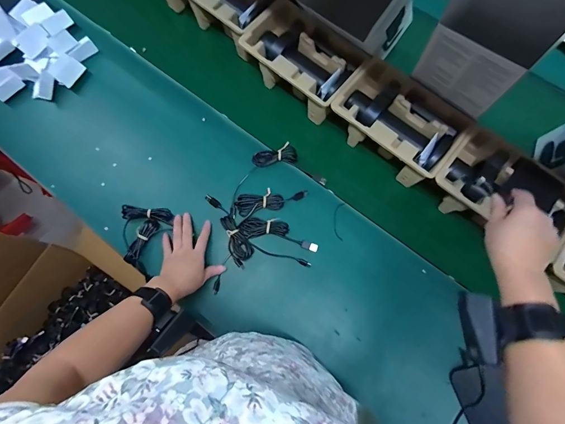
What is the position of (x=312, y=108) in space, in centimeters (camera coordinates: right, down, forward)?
(6.2, -21.6, 65.9)

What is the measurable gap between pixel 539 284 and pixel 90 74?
35.25 inches

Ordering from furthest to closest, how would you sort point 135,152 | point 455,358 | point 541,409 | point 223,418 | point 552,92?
point 552,92 > point 135,152 > point 455,358 > point 541,409 > point 223,418

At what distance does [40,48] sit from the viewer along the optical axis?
2.286ft

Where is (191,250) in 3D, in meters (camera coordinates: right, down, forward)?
(-0.163, 0.068, 0.585)

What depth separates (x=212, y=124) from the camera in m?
0.693

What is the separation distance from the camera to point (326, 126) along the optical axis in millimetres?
698

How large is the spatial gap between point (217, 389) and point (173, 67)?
2.931ft

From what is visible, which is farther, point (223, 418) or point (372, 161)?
point (372, 161)

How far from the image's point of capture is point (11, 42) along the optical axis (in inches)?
27.33

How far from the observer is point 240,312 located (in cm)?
61.4

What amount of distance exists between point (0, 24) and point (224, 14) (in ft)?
1.714

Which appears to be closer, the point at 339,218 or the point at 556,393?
the point at 556,393

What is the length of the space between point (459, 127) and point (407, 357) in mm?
435

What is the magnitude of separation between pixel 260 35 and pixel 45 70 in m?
0.470

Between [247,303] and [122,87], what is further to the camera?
[122,87]

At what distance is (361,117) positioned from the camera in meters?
0.605

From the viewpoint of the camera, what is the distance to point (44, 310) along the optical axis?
0.958 metres

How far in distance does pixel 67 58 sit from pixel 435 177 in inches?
31.18

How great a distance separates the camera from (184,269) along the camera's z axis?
557mm

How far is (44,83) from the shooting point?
2.257 feet

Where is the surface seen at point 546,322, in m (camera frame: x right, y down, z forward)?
(0.257, 0.106, 0.321)

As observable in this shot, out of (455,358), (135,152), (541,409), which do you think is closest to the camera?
(541,409)
